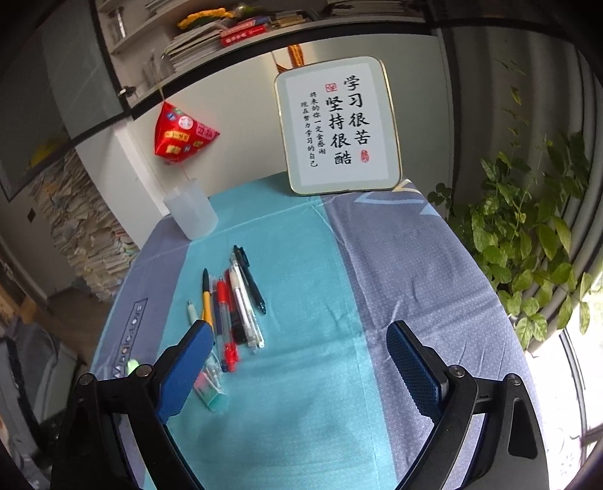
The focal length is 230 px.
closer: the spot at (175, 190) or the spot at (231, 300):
spot at (231, 300)
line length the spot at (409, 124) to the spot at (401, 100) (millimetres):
90
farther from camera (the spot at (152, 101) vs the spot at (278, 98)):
spot at (152, 101)
